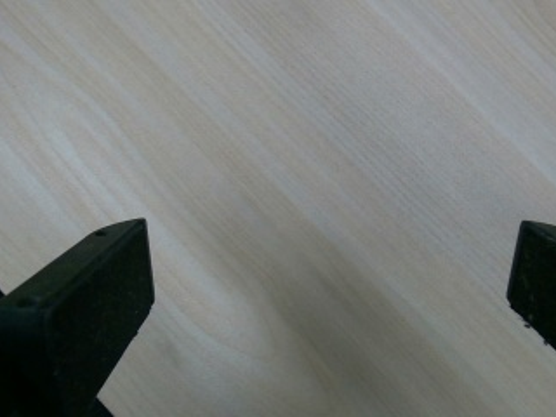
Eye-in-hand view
What's the distance to the surface at (x=79, y=334) from the camera position, in millimeters? Number only. -> 67
distance from camera to the surface at (x=19, y=35), in millimeters? Number only. -> 161
Is distance camera to the surface at (x=522, y=145) smaller than 200 mm? Reply YES or NO. -> YES
